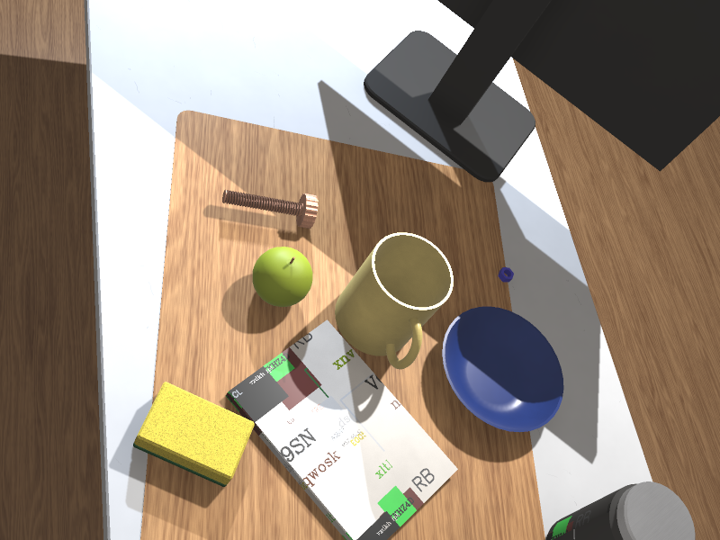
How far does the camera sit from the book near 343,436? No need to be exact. Relative to the camera, the book near 343,436 sits at a depth of 892 millimetres.
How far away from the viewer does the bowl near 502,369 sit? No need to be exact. From where the picture was taken, the bowl near 502,369 is about 1016 millimetres away.
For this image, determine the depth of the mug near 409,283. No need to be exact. The mug near 409,283 lies at roughly 986 millimetres from the camera.
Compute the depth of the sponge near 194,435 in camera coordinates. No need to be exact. The camera sees the sponge near 194,435 at a depth of 820 millimetres.
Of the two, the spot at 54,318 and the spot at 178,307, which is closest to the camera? Looking at the spot at 54,318 and the spot at 178,307, the camera sits closer to the spot at 178,307.
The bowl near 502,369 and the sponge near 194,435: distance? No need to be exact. A string stretched from the bowl near 502,369 to the sponge near 194,435 would measure 373 millimetres.
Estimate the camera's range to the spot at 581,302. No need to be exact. Along the camera's viewing axis, the spot at 581,302 is 1121 millimetres out.
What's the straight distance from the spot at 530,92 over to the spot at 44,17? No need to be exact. The vector from the spot at 530,92 to the spot at 44,17 has a length of 1220 millimetres.
